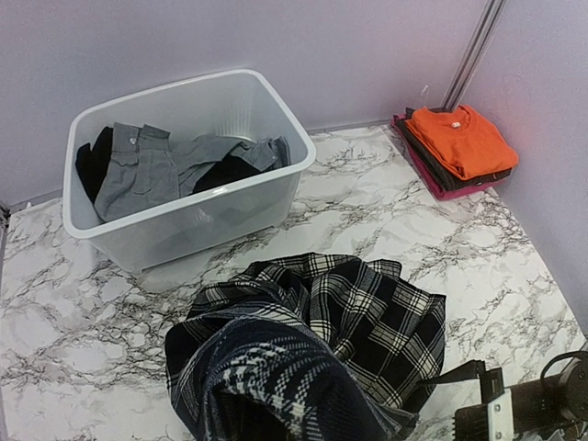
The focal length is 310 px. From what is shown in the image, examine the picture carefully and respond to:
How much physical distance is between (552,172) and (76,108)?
99.2cm

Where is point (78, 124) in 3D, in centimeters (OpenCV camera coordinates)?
(-36.7, -16.9, 40.5)

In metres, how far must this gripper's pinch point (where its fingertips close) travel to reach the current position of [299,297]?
0.29

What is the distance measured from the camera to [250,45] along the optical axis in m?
0.48

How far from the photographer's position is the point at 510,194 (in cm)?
67.6

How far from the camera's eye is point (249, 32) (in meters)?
0.46

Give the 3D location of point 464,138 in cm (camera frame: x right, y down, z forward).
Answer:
(37.1, -19.9, 61.3)

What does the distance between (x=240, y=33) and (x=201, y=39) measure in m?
0.07

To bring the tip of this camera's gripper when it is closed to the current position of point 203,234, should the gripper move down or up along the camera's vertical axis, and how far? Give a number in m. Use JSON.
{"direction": "up", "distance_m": 0.041}

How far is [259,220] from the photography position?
473 millimetres

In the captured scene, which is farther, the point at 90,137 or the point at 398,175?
the point at 398,175

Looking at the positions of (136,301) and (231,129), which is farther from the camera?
(231,129)

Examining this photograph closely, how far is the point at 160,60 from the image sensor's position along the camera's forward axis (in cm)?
43.7

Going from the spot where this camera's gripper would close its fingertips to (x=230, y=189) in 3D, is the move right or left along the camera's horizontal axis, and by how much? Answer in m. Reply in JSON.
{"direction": "left", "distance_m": 0.082}

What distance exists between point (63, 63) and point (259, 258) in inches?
18.59

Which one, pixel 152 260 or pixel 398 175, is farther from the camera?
pixel 398 175

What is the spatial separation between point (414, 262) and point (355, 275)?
154mm

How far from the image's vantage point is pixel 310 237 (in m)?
0.53

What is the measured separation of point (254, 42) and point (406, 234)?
0.45 m

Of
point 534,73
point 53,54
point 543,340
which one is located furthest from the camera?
point 534,73

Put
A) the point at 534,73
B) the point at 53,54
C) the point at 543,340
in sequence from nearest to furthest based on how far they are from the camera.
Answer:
the point at 53,54 < the point at 543,340 < the point at 534,73

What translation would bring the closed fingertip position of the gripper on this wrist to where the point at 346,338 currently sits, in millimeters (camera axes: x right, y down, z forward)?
(62, 96, 300)

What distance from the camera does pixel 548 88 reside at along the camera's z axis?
1.600ft

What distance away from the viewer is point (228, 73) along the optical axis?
500mm

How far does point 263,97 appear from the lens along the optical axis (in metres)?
0.50

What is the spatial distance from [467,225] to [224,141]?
0.51 m

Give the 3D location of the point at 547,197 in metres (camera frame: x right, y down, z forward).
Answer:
(0.587, -0.070, 0.573)
